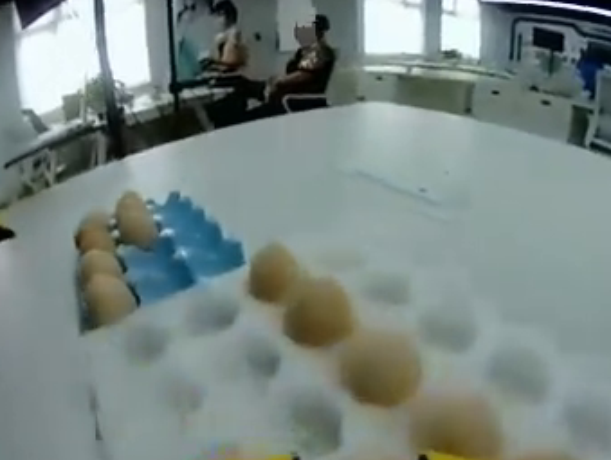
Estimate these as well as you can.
| the surface at (516, 276) camera depth | 12 inches |
| estimated 3D distance, the surface at (294, 46) to the surface at (242, 82) | 86 inches |
| spatial distance the surface at (408, 210) to the surface at (419, 415) | 13 inches |
| the surface at (242, 82) distance from lens | 102 inches |
| nearer item, the surface at (294, 46) vs the surface at (408, 210) | the surface at (408, 210) |
| the surface at (143, 401) depth | 7 inches |
